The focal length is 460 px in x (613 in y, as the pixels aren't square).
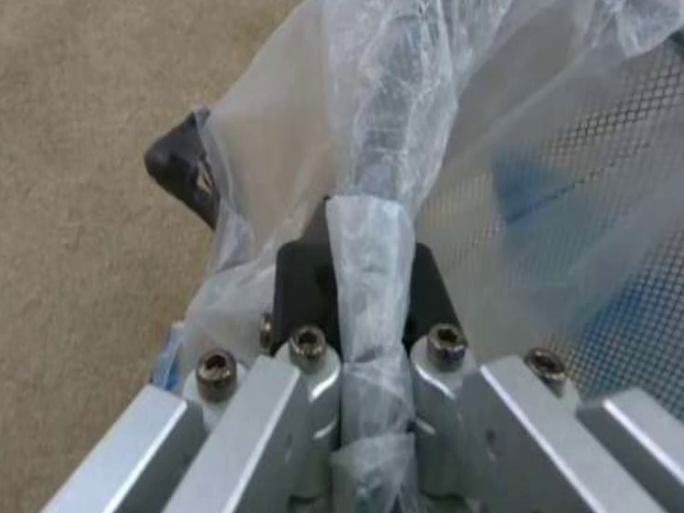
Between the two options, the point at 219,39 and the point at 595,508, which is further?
the point at 219,39

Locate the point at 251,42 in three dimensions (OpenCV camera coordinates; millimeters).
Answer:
(-104, -186, 519)

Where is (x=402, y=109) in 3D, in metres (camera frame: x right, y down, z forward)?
(0.014, -0.026, 0.109)

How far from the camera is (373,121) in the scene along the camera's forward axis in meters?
0.108

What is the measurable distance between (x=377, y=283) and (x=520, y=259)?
169 mm

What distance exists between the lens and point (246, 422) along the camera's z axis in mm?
76

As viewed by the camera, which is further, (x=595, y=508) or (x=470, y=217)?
(x=470, y=217)

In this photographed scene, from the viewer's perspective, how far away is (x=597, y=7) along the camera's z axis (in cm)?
15.3

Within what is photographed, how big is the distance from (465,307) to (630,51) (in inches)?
5.24

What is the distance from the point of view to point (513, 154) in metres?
0.214

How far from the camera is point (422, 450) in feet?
0.325

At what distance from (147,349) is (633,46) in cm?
33.4

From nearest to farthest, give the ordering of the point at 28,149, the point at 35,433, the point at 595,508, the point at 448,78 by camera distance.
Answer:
the point at 595,508 < the point at 448,78 < the point at 35,433 < the point at 28,149

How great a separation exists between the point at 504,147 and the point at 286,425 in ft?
0.535

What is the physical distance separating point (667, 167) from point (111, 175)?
1.322ft

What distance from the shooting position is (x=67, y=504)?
6.4cm

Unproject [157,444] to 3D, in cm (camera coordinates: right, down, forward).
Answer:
(-3.1, 2.3, 7.4)

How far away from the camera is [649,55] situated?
0.567 feet

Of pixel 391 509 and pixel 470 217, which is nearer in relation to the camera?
pixel 391 509

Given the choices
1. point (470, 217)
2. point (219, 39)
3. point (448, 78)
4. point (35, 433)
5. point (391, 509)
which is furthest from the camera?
point (219, 39)

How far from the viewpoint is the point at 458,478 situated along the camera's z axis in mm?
97

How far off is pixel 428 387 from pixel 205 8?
1.706 ft

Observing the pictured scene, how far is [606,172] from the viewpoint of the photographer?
0.681 ft
